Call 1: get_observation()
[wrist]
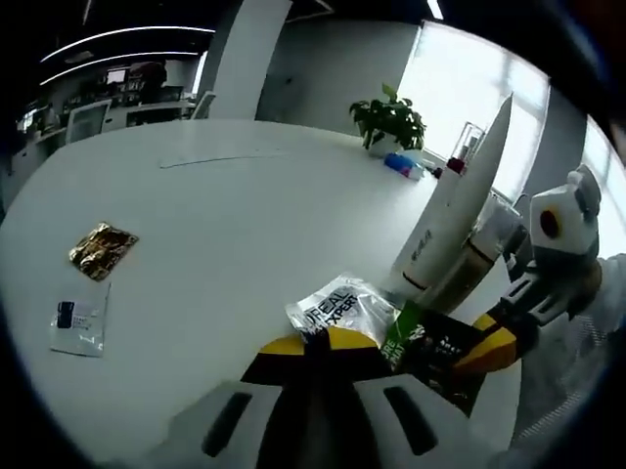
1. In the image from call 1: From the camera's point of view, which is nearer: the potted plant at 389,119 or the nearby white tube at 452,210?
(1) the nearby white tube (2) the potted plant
1
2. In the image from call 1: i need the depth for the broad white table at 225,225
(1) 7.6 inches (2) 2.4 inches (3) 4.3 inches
1
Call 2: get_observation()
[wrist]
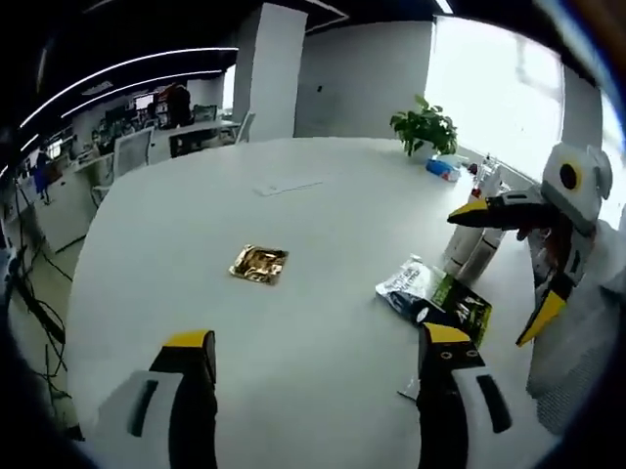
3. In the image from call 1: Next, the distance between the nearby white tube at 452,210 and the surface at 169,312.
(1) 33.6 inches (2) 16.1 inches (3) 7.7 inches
3
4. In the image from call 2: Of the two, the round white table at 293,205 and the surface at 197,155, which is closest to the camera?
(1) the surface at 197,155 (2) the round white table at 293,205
2
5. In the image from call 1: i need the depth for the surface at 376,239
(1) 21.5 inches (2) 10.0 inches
2
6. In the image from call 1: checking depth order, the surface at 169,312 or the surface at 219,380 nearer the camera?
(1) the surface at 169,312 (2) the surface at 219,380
2
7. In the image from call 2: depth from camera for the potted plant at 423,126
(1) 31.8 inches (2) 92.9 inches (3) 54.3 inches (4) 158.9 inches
1
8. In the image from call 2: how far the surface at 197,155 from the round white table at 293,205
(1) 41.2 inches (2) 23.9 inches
2
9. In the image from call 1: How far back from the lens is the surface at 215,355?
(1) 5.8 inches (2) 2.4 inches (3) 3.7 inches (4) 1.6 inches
3
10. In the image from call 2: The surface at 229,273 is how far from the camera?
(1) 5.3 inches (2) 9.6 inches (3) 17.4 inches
2
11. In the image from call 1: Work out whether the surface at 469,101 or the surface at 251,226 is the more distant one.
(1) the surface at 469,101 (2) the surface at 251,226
1
